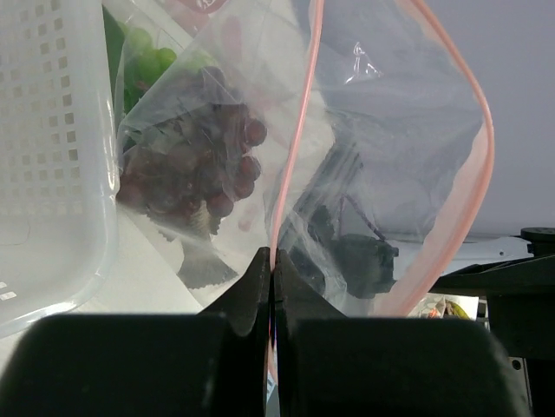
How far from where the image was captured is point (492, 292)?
0.638 ft

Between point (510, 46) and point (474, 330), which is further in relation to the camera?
point (510, 46)

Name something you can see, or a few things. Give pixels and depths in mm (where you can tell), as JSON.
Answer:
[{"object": "dark red grapes", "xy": [204, 161]}, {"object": "white perforated tray", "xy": [43, 156], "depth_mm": 198}]

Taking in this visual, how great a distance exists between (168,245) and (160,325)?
333 mm

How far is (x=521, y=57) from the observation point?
50.6 cm

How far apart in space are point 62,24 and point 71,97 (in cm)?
3.8

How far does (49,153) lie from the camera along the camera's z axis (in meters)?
0.195

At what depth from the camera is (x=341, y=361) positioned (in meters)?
0.031

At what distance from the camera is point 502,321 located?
208 millimetres

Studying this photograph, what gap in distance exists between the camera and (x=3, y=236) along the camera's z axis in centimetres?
22.3

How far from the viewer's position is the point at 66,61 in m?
0.182

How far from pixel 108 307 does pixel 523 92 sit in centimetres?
64.7

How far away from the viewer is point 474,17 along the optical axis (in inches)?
20.03

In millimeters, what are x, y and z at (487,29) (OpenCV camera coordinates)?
(319, -277, 510)

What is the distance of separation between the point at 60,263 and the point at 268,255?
13.3 cm

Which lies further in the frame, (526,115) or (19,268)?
(526,115)

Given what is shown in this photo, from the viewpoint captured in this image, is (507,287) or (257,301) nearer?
(257,301)

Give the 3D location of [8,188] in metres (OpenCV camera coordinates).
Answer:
(-0.182, -0.016, 0.225)
